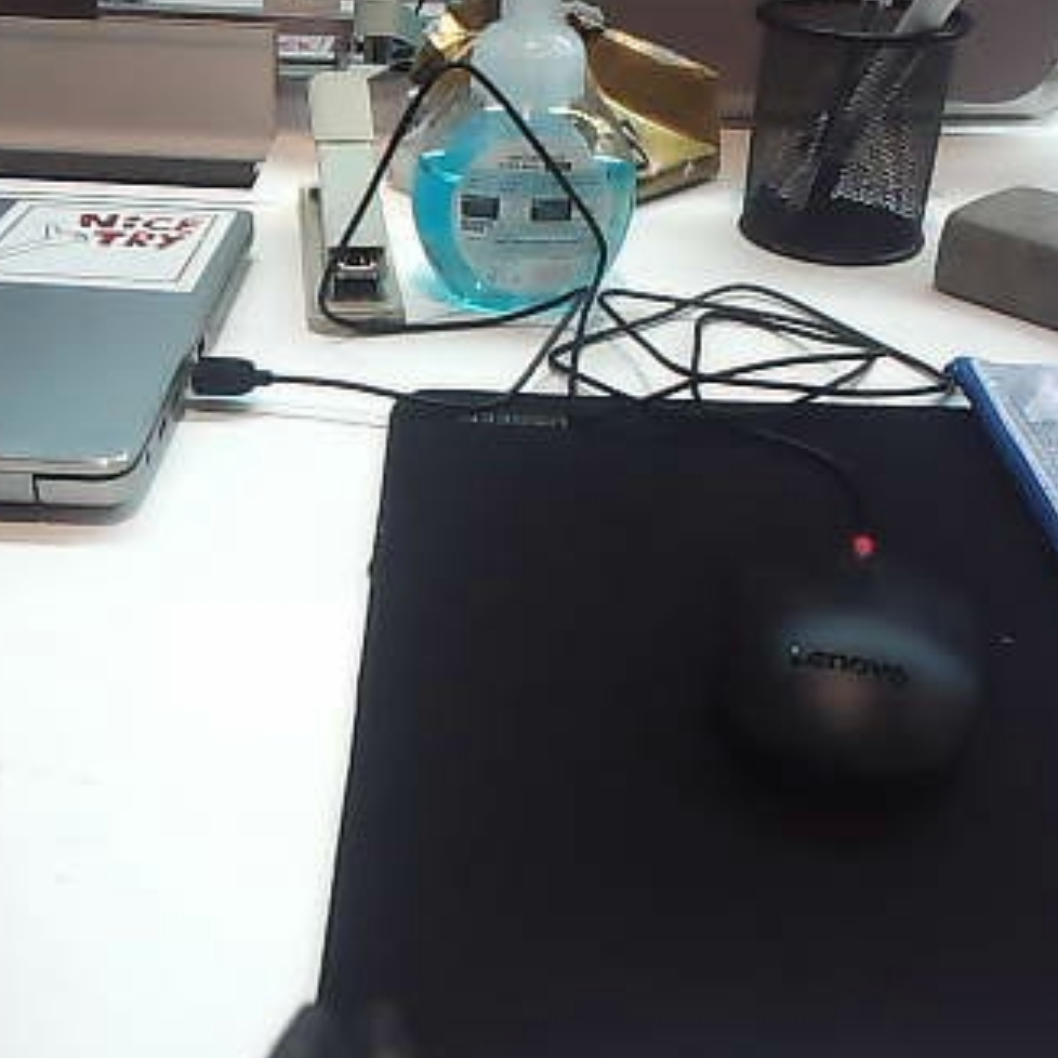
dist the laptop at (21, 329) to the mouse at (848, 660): 0.31 metres.
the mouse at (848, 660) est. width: 0.06 metres.
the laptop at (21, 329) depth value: 0.51 metres.
